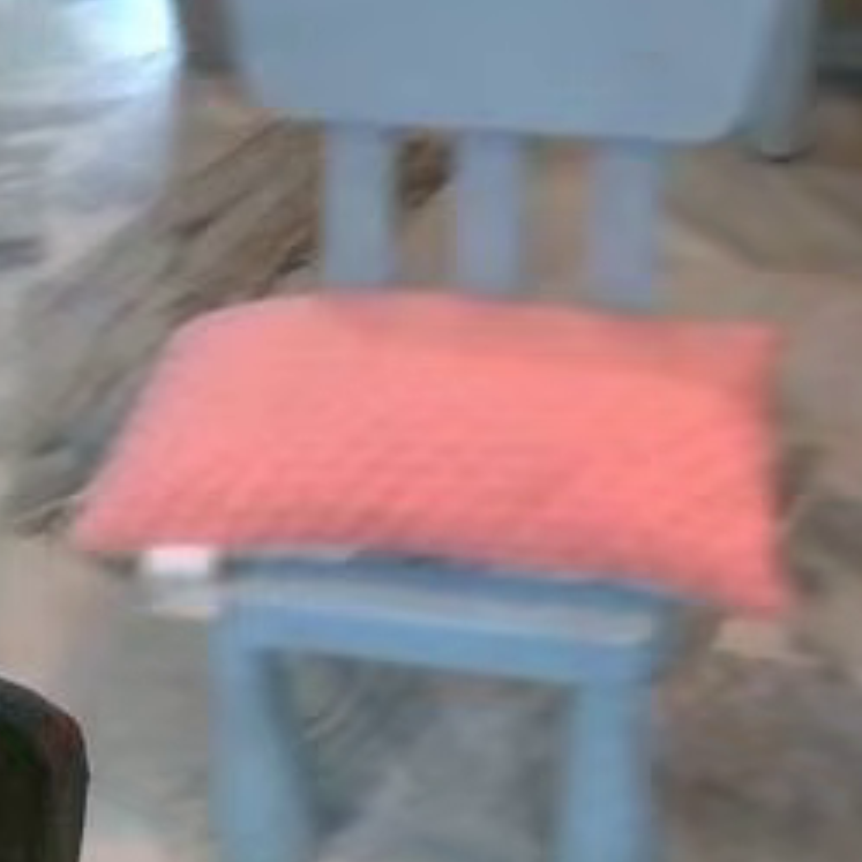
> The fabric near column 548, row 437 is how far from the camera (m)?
about 0.854 m
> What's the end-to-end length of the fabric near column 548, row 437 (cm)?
about 40.4 cm
